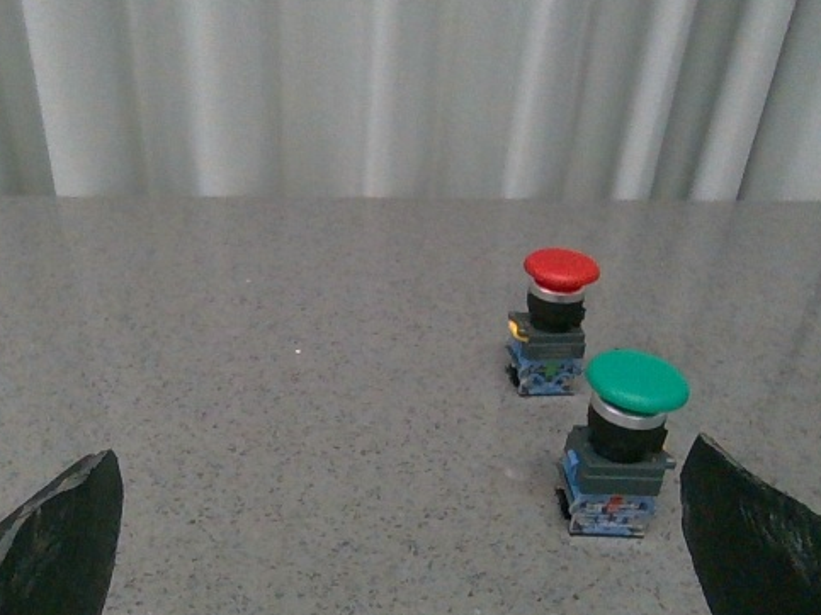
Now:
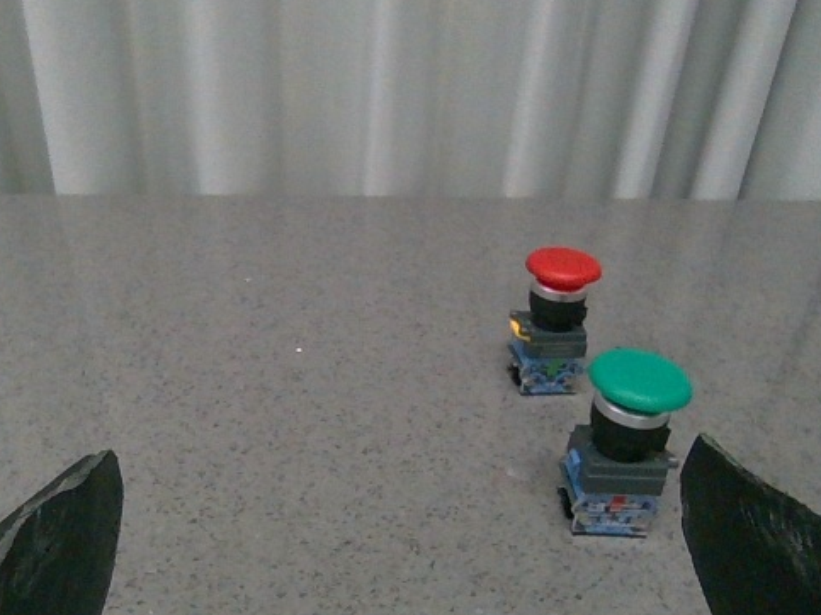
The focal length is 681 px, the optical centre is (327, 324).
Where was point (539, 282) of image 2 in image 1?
[537, 284]
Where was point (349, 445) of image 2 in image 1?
[347, 446]
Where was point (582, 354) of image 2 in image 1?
[580, 355]
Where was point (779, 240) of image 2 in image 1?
[778, 241]
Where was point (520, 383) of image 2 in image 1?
[519, 384]
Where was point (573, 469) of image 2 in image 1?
[571, 470]
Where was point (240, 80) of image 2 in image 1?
[240, 82]
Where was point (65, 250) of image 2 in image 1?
[65, 252]
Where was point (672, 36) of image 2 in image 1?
[671, 37]
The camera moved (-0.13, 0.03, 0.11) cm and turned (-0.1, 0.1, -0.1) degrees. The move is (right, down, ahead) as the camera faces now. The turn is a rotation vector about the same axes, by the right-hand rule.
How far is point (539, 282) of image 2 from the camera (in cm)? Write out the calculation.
Match in image 1: (537, 284)
Lens distortion: small
With the camera's turn undone = (537, 284) rotated by (0.1, -0.1, 0.1) degrees = (536, 283)
Parallax in x = 536 - 539 = -3 px, too small to triangulate
Estimated depth: about 35.0 cm
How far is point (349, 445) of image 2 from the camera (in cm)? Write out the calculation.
Match in image 1: (347, 446)
Lens distortion: small
With the camera's turn undone = (347, 446) rotated by (0.1, -0.1, 0.1) degrees = (346, 445)
Parallax in x = 346 - 349 = -3 px, too small to triangulate
Estimated depth: about 33.7 cm
